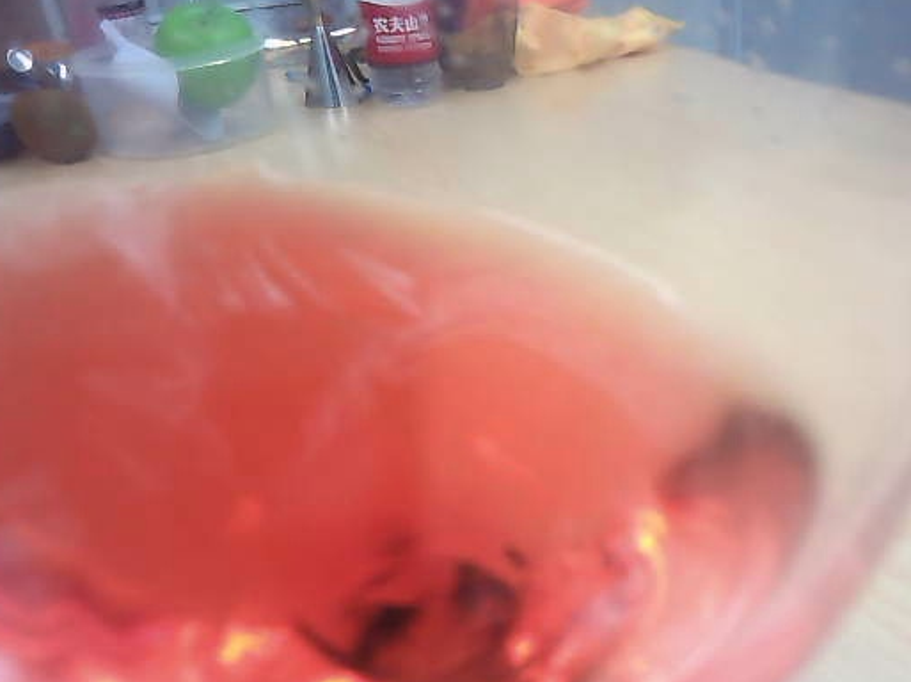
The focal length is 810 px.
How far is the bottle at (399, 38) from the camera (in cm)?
73.2
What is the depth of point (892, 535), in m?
0.26
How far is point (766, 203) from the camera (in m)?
0.51
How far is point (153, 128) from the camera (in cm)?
68.7
